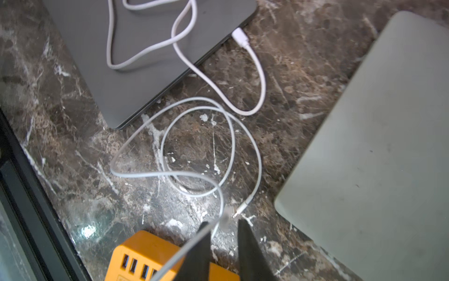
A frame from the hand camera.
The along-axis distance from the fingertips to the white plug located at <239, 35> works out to 5.5 in.
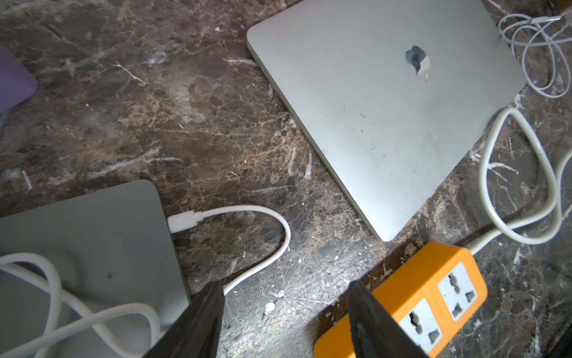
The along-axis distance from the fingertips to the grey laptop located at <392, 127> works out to 5.1 in.
